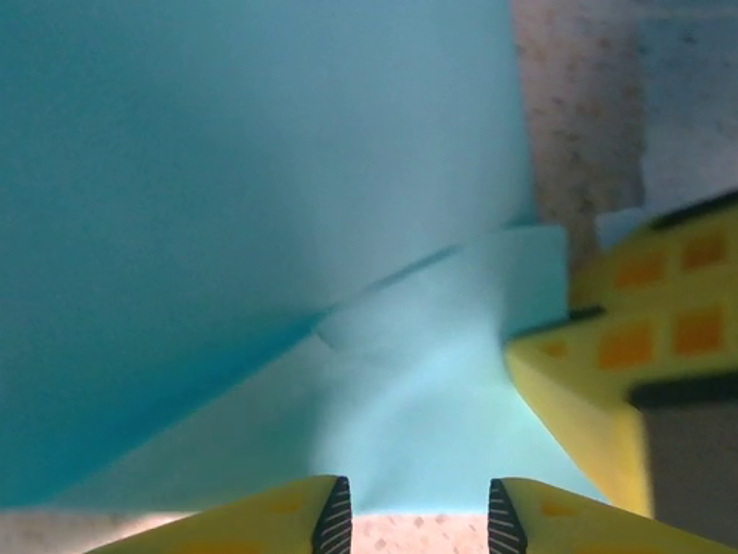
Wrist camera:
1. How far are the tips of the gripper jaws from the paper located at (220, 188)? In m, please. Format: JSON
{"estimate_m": 0.057}
